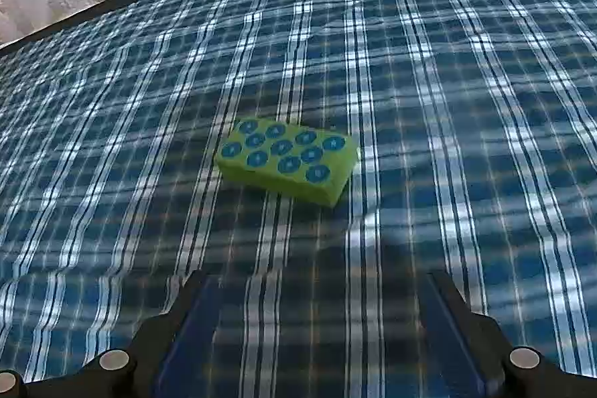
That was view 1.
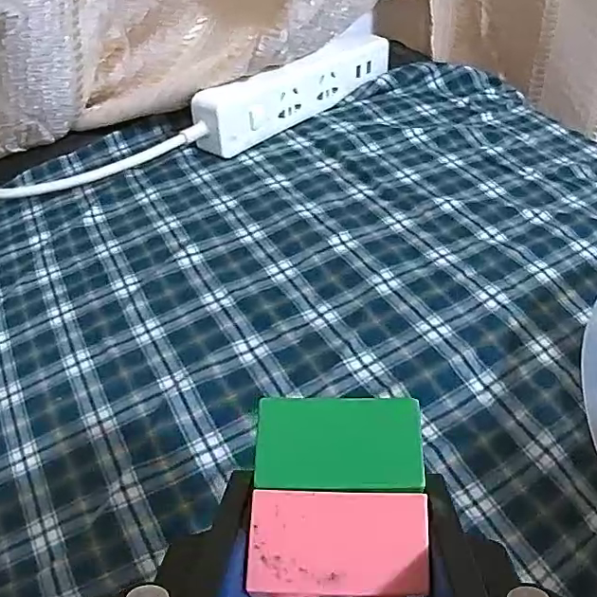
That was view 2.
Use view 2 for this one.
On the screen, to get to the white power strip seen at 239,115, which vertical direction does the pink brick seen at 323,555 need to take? up
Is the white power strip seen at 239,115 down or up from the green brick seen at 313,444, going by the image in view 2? up
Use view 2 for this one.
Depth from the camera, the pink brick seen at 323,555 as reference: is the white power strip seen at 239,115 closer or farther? farther
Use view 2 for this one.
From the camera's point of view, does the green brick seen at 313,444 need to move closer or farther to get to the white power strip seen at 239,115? farther
